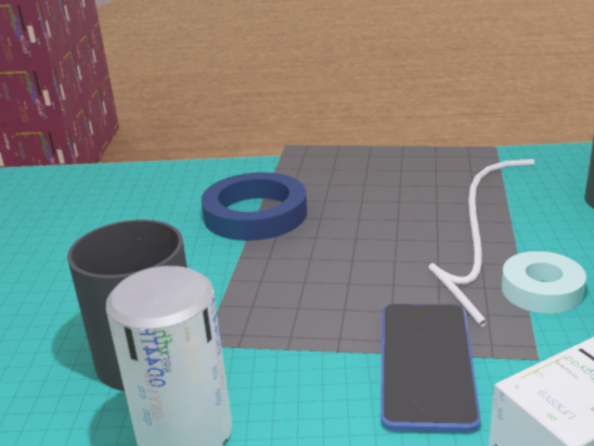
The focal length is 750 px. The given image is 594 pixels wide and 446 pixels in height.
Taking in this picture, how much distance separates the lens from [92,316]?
1.791 ft

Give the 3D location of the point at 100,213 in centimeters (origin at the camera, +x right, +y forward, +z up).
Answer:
(-21.6, 83.5, 1.1)

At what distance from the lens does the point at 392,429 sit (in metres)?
0.514

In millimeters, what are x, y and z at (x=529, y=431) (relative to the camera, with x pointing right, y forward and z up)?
(135, 428, -121)

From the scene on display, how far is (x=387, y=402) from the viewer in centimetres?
53.1

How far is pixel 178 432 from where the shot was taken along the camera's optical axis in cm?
48.3

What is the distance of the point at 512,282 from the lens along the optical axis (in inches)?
24.91

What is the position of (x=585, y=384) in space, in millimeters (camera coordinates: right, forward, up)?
(173, 440, -97)

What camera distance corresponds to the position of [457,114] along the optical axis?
286.0 cm

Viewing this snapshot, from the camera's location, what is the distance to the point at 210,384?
48.2cm

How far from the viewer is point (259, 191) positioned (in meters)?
0.838

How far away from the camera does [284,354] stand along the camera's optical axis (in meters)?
0.599
